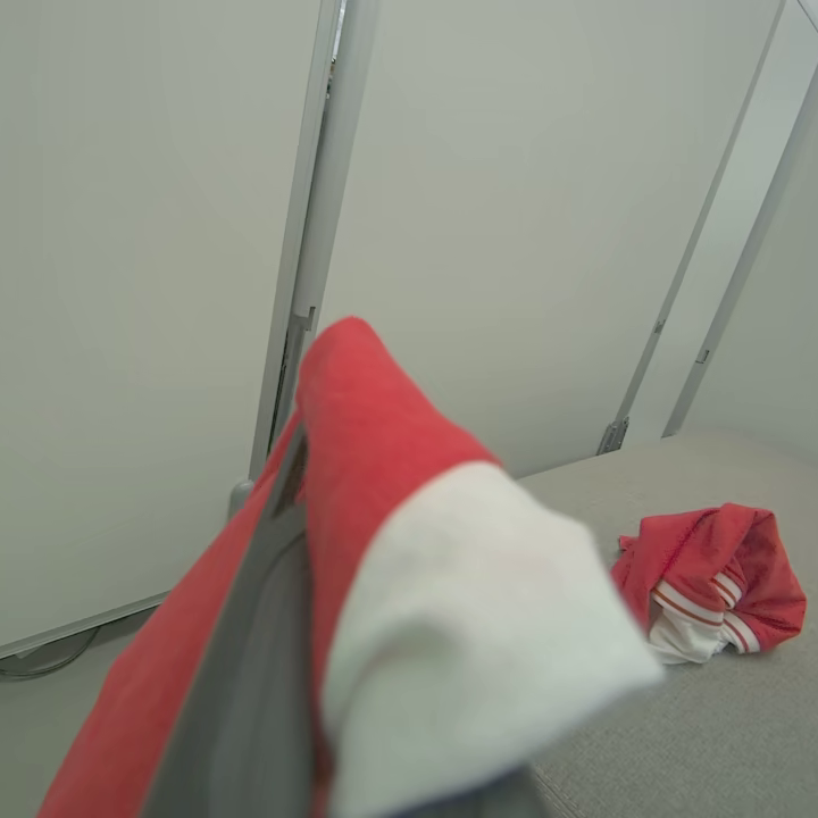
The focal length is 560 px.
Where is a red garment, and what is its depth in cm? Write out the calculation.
Pixel: (703, 575)
Endpoints: (696, 511), (719, 649)
Size in the image = sqrt((719 - 696)^2 + (649 - 511)^2) = 140 px
True size: about 10.9 cm
Depth = focal length * true size / size in the image = 560 * 10.9 / 140 = 43.6 cm
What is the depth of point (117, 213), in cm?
54.4
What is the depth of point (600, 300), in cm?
115.0
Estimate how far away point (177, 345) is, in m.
0.642
